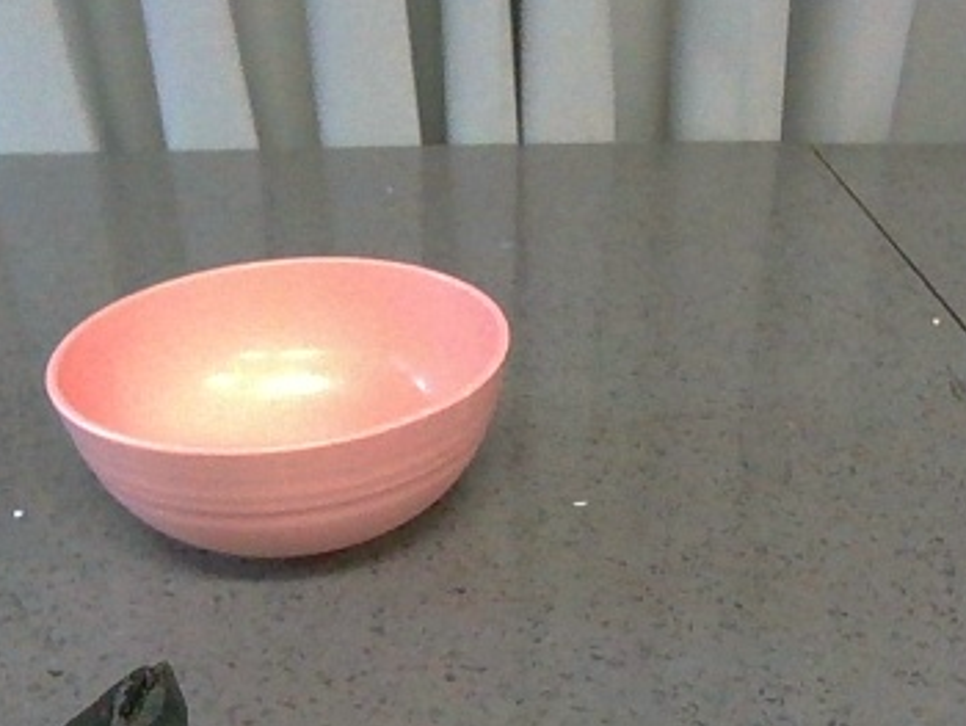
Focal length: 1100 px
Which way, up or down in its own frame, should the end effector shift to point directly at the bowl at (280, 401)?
Down.

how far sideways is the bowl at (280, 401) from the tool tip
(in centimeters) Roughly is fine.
9 cm to the left.

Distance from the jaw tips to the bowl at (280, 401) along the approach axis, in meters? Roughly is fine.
0.28 m.

